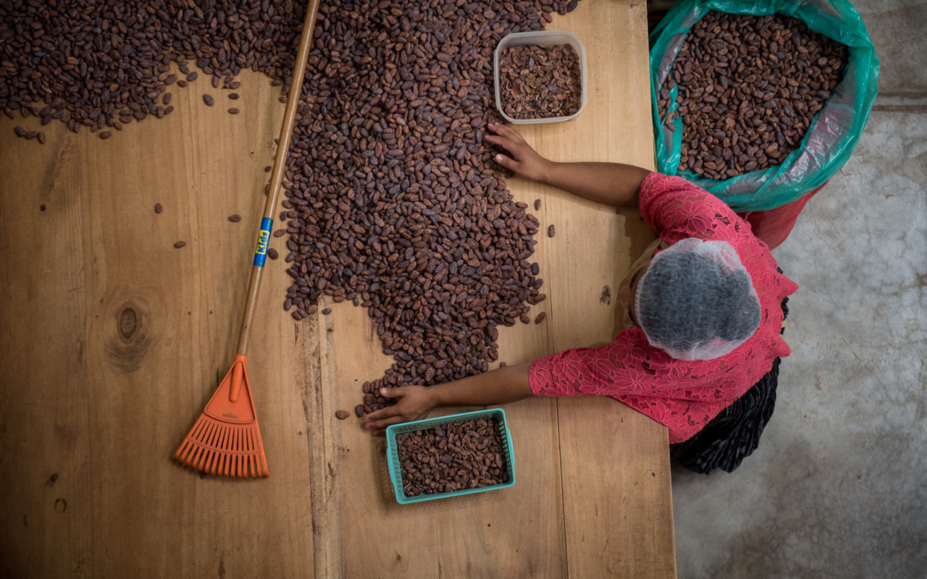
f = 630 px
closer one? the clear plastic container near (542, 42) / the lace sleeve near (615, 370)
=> lace sleeve
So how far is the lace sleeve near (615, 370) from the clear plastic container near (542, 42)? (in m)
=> 0.749
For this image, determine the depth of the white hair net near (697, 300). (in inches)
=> 37.8
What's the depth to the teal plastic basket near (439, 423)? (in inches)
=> 52.1
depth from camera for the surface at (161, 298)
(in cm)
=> 139.3
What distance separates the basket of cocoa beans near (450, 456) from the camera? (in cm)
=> 131.0
